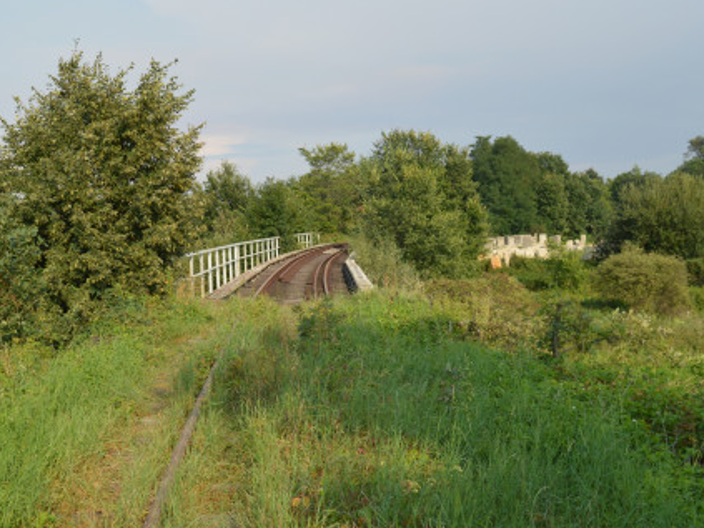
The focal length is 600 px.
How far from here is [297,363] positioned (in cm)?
738

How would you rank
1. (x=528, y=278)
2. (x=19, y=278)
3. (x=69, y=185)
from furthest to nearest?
(x=528, y=278)
(x=69, y=185)
(x=19, y=278)

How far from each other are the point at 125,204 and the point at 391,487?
10086 millimetres

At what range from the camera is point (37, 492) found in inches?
160

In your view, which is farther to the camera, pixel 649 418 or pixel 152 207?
pixel 152 207

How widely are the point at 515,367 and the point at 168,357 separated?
5.21 m

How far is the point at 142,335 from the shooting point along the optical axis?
10263 mm

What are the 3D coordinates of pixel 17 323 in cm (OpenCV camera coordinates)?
(-513, 92, 863)

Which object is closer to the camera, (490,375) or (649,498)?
(649,498)

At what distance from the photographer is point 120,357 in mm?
8357

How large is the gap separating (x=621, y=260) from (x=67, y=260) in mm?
25965

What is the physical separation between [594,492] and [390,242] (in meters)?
26.8

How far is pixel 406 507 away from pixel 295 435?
1509 mm

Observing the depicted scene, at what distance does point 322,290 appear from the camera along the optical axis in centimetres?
2010

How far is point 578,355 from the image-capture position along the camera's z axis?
34.8 ft

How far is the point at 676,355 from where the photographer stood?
12.0 m

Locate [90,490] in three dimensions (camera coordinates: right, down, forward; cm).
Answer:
(-208, 180, 453)

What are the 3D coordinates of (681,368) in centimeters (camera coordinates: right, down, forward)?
(571, 185, 1143)

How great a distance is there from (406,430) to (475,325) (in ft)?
20.8

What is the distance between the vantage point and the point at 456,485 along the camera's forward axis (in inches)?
158

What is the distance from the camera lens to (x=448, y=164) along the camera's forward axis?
56.6 metres

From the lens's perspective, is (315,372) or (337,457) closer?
(337,457)

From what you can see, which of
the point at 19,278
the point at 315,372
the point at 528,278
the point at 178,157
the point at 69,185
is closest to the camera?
the point at 315,372
